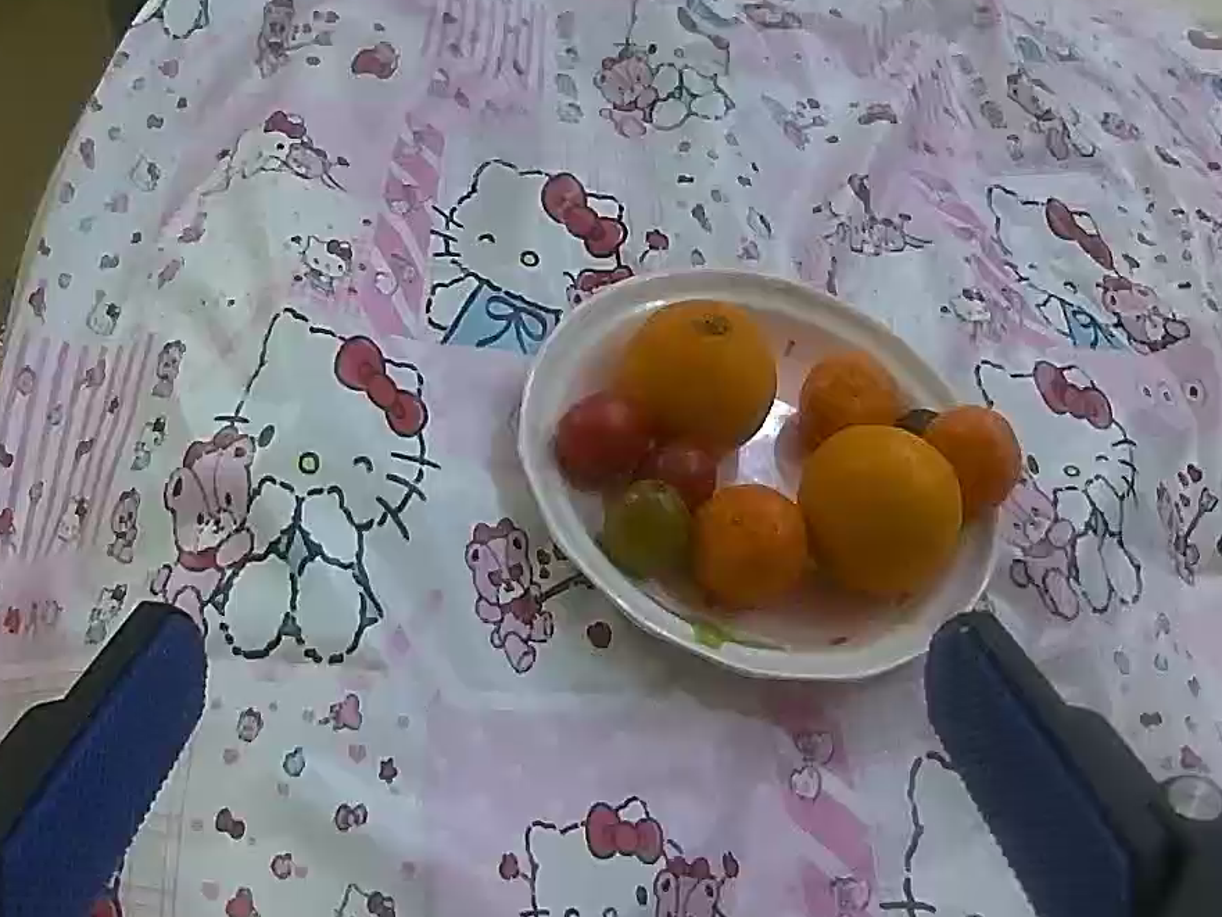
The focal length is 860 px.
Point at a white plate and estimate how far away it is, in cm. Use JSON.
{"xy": [823, 634], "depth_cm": 28.7}
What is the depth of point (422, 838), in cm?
21.6
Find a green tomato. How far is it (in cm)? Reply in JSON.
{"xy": [645, 529], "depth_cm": 28.7}
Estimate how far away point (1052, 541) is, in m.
0.310
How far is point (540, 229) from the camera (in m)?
0.409
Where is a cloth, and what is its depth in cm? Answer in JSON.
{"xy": [484, 898], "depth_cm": 20.8}
